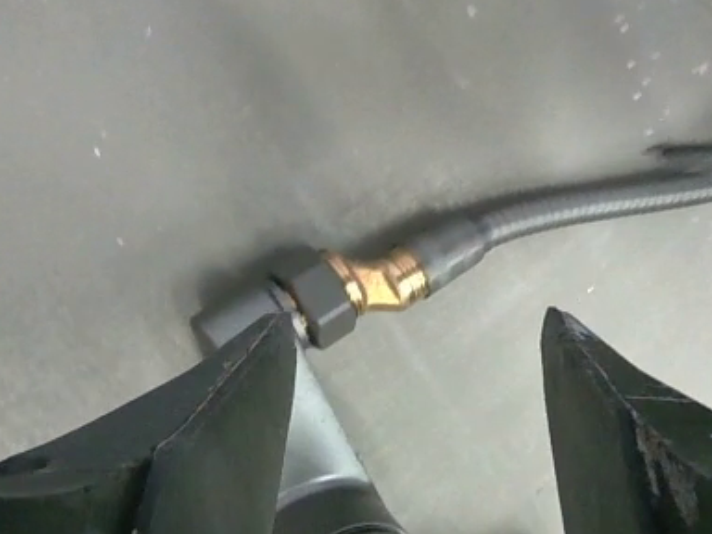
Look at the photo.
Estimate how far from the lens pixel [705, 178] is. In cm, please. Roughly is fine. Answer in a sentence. From the lens, pixel [705, 178] is about 28cm away.
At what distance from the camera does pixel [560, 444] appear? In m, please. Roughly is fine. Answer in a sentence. Pixel [560, 444] has a depth from the camera of 0.12m.
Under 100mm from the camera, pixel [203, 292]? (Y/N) N.
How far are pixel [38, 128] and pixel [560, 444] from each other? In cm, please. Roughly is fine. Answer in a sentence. Going straight from pixel [38, 128] to pixel [560, 444] covers 17cm.
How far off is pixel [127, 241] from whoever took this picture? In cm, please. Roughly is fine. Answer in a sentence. The estimated depth of pixel [127, 241] from the camera is 23cm.
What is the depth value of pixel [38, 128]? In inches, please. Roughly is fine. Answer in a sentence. The camera sees pixel [38, 128] at a depth of 8in.
